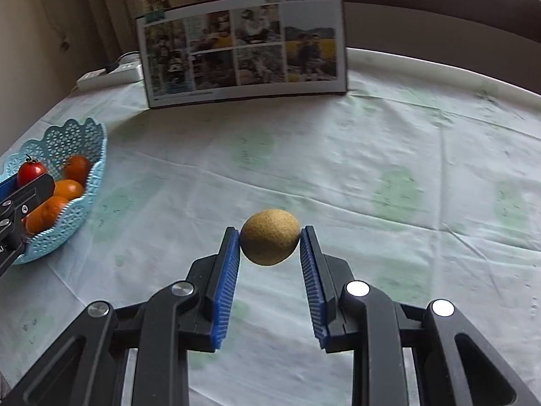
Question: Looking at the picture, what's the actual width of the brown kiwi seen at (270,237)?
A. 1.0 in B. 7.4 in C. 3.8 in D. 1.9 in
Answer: A

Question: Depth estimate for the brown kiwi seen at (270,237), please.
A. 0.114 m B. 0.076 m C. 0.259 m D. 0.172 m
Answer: A

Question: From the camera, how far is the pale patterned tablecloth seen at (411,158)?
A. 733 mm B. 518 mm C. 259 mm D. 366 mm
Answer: C

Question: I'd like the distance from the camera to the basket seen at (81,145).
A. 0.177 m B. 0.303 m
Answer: B

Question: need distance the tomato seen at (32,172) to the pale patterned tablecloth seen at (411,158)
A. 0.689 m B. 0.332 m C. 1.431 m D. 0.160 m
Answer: B

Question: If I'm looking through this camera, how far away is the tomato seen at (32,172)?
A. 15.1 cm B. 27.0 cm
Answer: A

